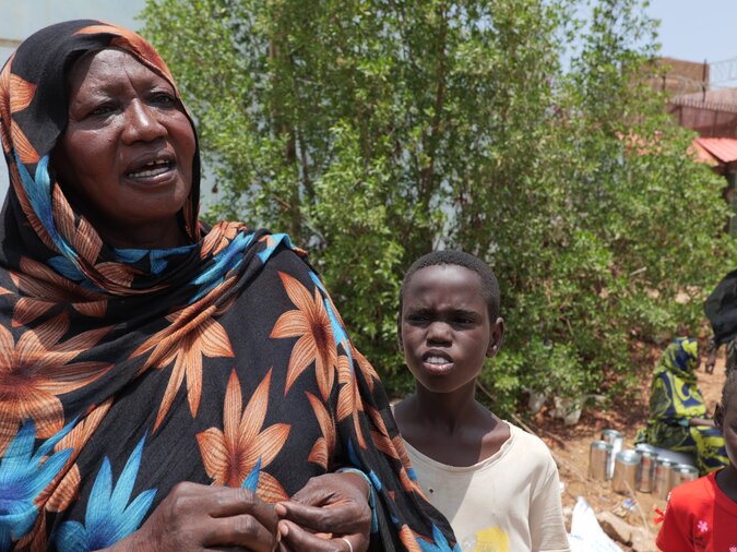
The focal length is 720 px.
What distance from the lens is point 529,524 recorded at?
6.74 feet

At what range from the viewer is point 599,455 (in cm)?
545

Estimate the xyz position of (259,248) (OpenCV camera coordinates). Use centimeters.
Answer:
(-25, -6, 167)

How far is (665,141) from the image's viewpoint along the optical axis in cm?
693

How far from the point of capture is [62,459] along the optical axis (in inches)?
52.3

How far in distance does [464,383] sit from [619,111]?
5350mm

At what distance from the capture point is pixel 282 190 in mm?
5509

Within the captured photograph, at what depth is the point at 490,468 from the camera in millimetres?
2018

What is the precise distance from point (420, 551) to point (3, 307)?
3.40ft

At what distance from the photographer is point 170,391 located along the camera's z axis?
143 cm

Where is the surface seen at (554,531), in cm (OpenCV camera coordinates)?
(52, 72, 205)

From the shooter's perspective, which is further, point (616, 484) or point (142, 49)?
point (616, 484)

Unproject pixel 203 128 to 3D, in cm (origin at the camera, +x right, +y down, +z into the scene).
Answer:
(-128, -115, 556)

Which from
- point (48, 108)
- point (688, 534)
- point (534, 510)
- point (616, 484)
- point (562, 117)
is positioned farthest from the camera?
point (562, 117)

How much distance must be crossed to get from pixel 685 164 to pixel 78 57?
644 centimetres

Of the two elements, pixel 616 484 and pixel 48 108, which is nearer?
pixel 48 108

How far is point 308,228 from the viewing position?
19.6ft

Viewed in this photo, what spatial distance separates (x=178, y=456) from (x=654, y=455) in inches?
185

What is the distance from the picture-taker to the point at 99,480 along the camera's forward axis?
1.35 m

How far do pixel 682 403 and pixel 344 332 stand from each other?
4.39 meters

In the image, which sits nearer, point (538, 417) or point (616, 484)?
point (616, 484)

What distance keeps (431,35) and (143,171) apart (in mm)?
4435

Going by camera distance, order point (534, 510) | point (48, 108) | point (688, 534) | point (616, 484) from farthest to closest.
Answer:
point (616, 484) > point (688, 534) > point (534, 510) > point (48, 108)
